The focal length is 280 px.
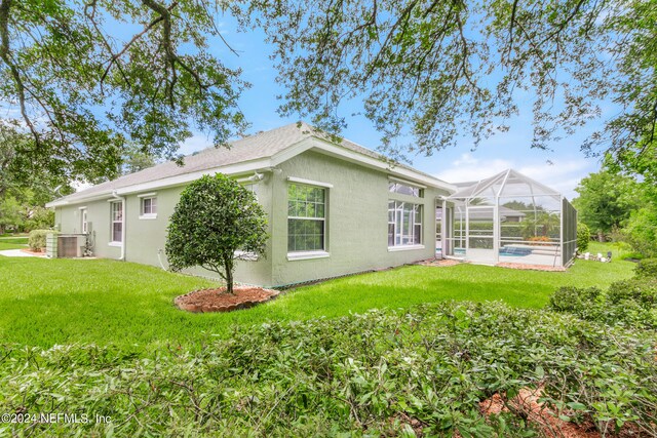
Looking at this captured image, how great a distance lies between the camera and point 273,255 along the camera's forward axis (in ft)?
22.8

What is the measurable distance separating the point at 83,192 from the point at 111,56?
52.2 ft

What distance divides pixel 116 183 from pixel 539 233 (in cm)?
2290

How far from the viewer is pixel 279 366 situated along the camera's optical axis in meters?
1.77

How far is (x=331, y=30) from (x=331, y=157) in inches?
154

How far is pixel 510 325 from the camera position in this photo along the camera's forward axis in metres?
2.57

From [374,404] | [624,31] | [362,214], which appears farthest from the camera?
[362,214]

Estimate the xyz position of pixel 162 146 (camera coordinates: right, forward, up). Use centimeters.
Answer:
(-372, 623, 164)

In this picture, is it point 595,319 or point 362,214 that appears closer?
point 595,319

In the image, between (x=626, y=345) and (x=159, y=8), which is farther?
(x=159, y=8)

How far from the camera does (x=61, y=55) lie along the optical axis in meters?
5.42

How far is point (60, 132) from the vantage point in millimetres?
5918

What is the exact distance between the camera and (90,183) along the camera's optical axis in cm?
700

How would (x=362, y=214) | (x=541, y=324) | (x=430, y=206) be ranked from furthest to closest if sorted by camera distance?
(x=430, y=206) → (x=362, y=214) → (x=541, y=324)

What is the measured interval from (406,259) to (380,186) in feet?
11.8

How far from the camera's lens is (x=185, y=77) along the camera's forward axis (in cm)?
593

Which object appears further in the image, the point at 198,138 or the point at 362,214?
the point at 362,214

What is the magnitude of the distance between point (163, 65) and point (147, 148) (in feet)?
5.75

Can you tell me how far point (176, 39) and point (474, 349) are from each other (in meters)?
7.19

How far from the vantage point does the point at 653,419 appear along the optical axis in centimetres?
142

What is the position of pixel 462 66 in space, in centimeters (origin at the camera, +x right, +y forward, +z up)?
(249, 516, 284)

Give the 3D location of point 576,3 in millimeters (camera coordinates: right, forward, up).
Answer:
(3737, 4184, 3249)

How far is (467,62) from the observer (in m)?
5.17
